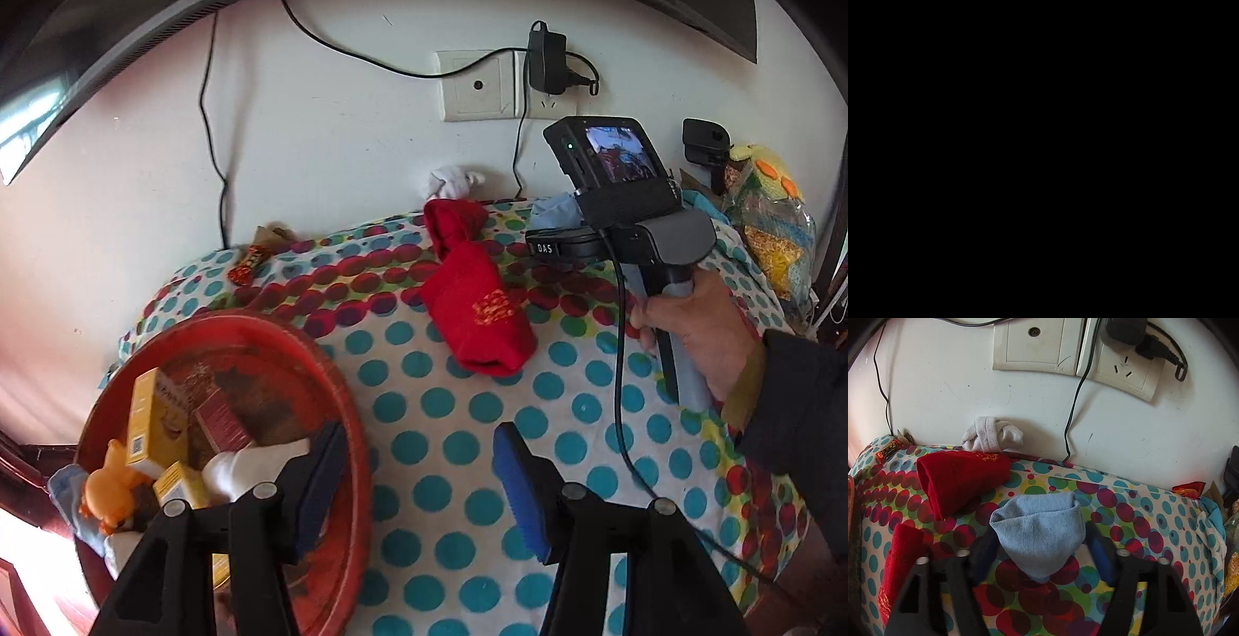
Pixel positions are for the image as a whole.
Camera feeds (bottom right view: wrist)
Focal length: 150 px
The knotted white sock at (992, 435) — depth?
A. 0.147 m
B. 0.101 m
A
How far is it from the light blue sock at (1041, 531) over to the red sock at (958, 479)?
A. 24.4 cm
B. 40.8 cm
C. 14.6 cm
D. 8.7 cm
D
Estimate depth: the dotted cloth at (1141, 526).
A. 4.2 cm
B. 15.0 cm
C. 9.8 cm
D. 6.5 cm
B
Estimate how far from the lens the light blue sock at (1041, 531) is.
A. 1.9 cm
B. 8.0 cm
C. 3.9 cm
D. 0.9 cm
B
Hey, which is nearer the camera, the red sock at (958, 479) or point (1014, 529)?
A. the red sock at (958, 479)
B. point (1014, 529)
B
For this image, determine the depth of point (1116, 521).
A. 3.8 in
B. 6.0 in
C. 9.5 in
B
